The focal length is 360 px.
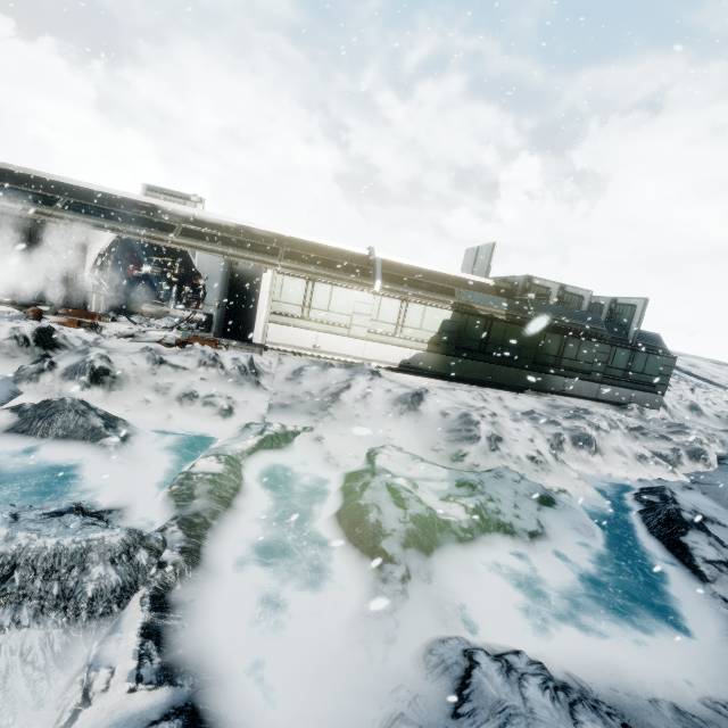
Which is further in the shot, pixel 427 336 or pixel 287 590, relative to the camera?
pixel 427 336

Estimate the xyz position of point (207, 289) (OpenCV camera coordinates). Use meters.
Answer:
(-5.19, -2.47, 12.07)

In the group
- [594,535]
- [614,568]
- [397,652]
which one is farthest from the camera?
[594,535]

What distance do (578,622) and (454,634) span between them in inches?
81.3

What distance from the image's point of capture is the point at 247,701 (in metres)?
3.11

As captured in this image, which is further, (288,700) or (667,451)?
(667,451)

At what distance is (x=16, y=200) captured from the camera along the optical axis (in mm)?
11547

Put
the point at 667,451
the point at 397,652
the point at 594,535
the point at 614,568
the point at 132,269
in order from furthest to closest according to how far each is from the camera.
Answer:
the point at 132,269 > the point at 667,451 > the point at 594,535 > the point at 614,568 > the point at 397,652

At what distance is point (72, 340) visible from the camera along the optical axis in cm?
966

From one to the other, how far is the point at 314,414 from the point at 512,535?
5113 millimetres

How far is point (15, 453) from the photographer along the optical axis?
19.3 feet

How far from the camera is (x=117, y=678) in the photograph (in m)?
2.87

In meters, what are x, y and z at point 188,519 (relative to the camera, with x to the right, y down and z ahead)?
(-2.31, 2.04, 4.78)

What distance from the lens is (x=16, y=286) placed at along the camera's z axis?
1143cm

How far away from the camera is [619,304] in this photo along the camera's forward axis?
17.4 m

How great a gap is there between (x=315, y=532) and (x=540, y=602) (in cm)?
334

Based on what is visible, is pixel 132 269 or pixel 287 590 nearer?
pixel 287 590

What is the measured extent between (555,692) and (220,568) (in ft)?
12.0

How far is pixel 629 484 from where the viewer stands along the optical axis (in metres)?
10.1

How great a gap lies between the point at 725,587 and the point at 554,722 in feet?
16.9

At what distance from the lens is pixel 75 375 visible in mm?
7859

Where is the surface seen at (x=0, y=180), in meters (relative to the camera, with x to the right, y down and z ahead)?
(-12.61, -6.37, 12.62)

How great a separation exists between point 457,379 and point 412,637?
11621mm
